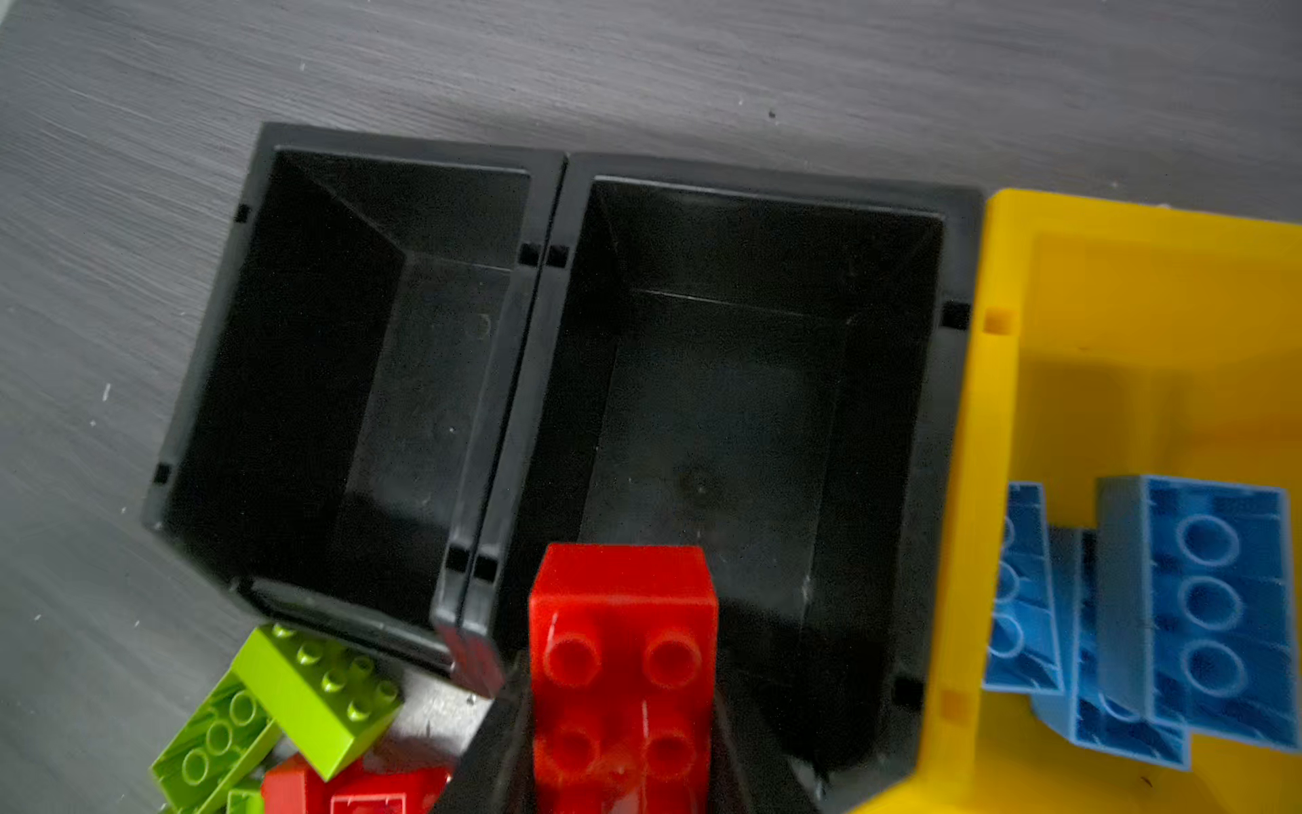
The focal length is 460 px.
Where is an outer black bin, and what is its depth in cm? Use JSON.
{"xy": [323, 476], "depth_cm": 21.4}
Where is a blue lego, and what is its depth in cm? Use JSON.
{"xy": [1024, 668], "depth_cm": 14.7}
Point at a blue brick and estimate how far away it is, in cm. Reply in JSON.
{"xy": [1078, 713], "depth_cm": 14.6}
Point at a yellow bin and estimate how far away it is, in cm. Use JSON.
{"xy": [1136, 346], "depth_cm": 15.9}
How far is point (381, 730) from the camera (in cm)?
20.1
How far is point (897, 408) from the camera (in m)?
0.130
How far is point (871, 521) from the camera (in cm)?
13.3
